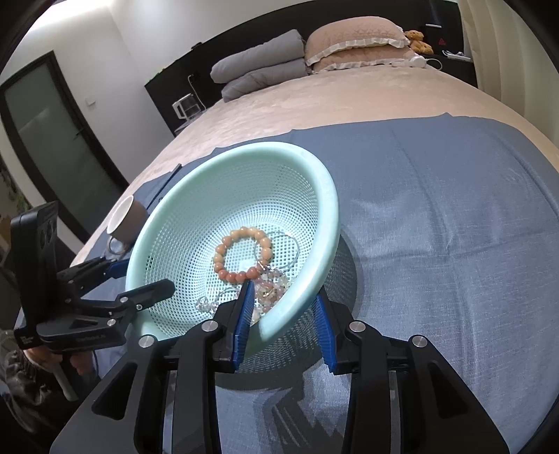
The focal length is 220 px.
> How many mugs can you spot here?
There is one mug.
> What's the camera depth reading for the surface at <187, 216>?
0.23 m
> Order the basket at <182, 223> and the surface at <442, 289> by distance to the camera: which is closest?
the surface at <442, 289>
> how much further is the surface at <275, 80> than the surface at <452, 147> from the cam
0.84 m
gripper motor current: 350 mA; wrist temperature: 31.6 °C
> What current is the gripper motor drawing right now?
The gripper motor is drawing 350 mA.
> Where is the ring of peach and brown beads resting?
It is resting inside the mint-green basket.
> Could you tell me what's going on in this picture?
A black gripper device is held over a bed with dark blue-grey bedding, where a mint-green basket holds a beaded bracelet and other small trinkets, with a mug and pillows farther back.
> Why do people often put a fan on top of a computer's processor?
The fan moves heat away from the processor so it doesn't overheat and slow down.
